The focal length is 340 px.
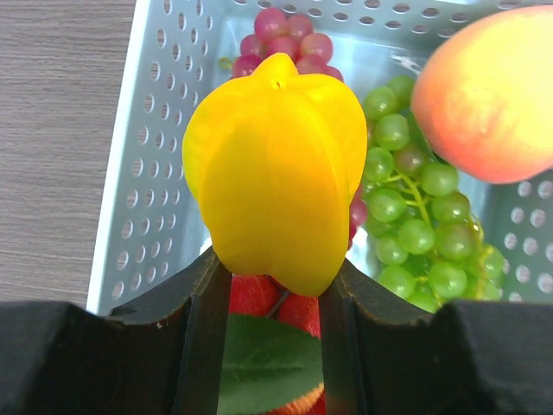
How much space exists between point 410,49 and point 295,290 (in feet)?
0.571

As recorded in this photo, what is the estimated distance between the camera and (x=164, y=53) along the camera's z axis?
0.509 feet

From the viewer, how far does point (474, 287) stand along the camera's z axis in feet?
0.556

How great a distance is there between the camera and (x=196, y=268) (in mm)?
105

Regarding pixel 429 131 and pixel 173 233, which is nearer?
pixel 429 131

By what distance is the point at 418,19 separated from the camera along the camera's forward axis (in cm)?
17.5

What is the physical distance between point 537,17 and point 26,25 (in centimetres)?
29.9

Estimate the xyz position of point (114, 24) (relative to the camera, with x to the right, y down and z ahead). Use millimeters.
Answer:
(-110, -125, 226)

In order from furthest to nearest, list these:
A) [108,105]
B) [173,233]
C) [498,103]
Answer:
[108,105]
[173,233]
[498,103]

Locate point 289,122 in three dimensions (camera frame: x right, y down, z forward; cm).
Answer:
(0.3, -2.1, 8.0)

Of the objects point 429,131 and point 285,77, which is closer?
point 285,77

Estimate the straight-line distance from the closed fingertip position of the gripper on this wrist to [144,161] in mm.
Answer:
70

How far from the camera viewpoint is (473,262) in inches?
6.66

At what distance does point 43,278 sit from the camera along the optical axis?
0.240 meters

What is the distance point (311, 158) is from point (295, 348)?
81 millimetres

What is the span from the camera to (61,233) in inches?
9.33

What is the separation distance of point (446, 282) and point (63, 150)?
0.255m

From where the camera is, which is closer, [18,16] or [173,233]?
[173,233]

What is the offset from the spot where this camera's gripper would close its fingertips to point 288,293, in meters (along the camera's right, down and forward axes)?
(0.008, 0.027, 0.027)

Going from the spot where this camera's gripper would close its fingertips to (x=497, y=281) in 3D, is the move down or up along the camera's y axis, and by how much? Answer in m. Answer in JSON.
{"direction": "down", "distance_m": 0.021}

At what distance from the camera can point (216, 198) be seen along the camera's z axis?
0.307 feet

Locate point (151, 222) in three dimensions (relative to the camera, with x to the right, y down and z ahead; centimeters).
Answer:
(-6.5, 0.7, 17.6)

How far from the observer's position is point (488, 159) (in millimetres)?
144

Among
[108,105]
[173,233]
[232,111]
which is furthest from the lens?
[108,105]

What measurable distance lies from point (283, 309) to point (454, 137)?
0.113 meters

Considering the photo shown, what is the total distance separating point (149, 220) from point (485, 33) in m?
0.176

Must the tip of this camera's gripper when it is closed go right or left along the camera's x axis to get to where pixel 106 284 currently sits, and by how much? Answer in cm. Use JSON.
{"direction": "left", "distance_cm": 7.2}
